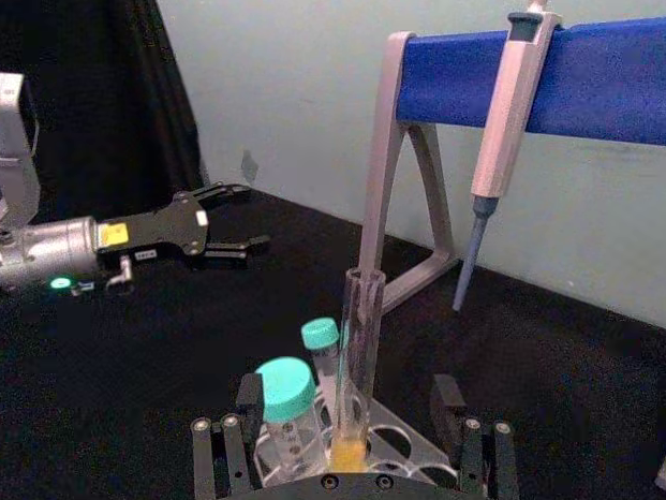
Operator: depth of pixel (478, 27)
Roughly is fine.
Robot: 0.42 m from the camera.
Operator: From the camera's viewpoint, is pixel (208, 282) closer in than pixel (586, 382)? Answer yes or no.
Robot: No.
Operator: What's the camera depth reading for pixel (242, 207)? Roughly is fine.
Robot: Depth: 0.79 m.
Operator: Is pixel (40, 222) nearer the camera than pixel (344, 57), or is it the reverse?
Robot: That would be pixel (344, 57).
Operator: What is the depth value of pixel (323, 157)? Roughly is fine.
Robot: Approximately 0.68 m.
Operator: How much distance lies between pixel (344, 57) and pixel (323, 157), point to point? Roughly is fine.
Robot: Best guess: 0.16 m.
